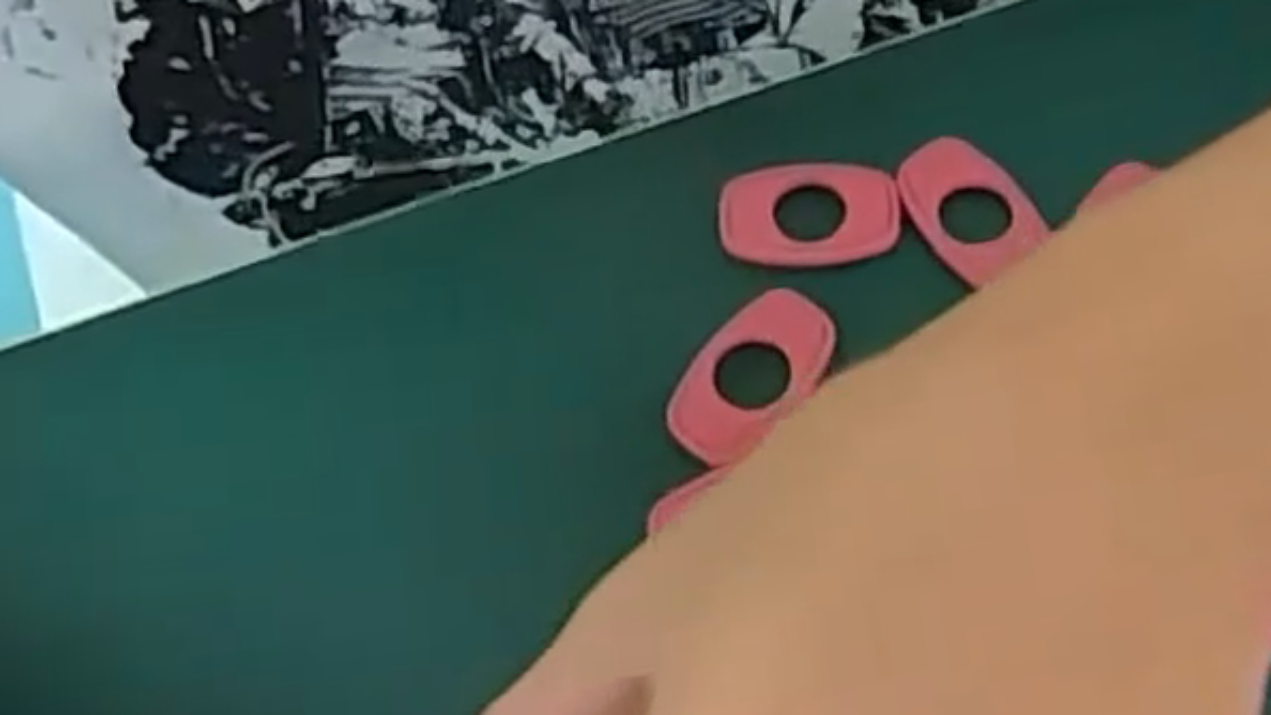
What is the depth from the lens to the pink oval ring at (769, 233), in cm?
25.9
